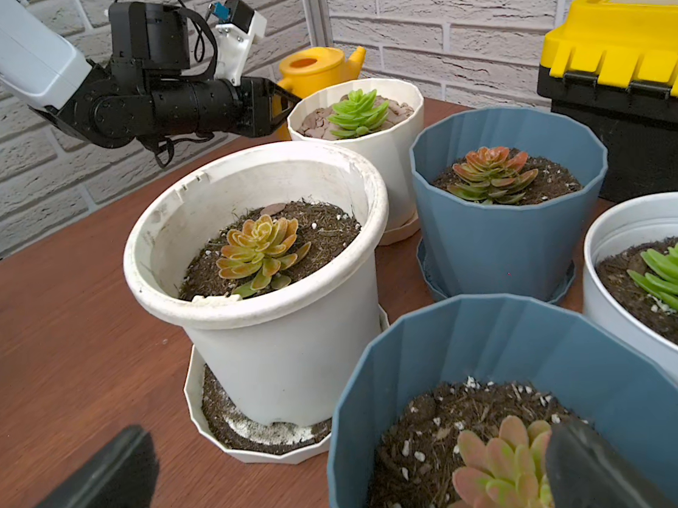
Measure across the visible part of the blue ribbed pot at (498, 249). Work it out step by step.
Physical size ≈ 11.3 cm
Edges: (417, 198), (593, 206)
Apparent size = sqrt((593 - 417)^2 + (206 - 198)^2) = 176 px
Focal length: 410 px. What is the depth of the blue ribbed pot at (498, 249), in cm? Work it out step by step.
Distance = focal length * physical size / apparent size = 410 * 11.3 / 176 = 26.3 cm
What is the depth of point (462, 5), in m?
0.637
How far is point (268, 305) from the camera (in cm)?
19.8
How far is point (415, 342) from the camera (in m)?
0.203
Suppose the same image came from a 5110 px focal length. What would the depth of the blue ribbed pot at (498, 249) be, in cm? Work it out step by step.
Distance = focal length * physical size / apparent size = 5110 * 11.3 / 176 = 328.1 cm
